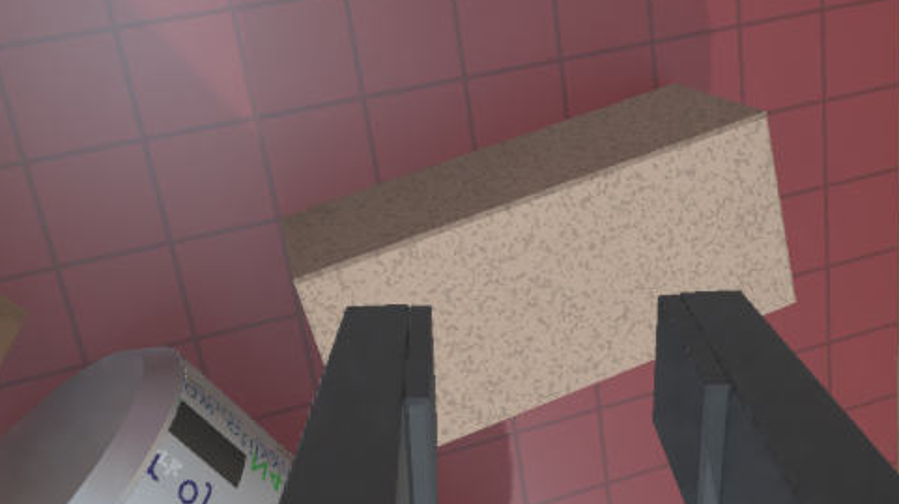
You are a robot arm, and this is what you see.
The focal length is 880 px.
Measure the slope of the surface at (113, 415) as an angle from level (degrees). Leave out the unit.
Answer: 90
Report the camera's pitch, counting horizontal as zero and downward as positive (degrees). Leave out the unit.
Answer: 66
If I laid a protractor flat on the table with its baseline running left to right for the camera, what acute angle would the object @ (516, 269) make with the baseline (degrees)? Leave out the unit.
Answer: 16
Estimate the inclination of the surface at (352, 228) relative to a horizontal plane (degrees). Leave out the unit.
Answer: 90
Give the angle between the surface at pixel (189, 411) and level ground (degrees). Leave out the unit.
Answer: 77
